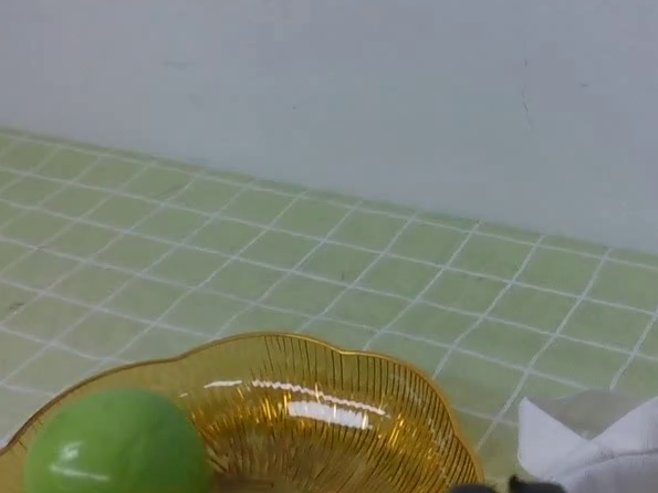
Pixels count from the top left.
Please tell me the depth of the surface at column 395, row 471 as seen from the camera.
In this image, the depth of the surface at column 395, row 471 is roughly 0.491 m.
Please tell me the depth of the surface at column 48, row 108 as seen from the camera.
In this image, the depth of the surface at column 48, row 108 is roughly 0.917 m.
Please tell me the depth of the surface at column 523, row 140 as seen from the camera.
In this image, the depth of the surface at column 523, row 140 is roughly 0.657 m.
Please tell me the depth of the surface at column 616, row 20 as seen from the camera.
In this image, the depth of the surface at column 616, row 20 is roughly 0.570 m.
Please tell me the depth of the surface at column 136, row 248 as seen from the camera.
In this image, the depth of the surface at column 136, row 248 is roughly 0.791 m.
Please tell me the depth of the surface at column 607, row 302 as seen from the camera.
In this image, the depth of the surface at column 607, row 302 is roughly 0.615 m.
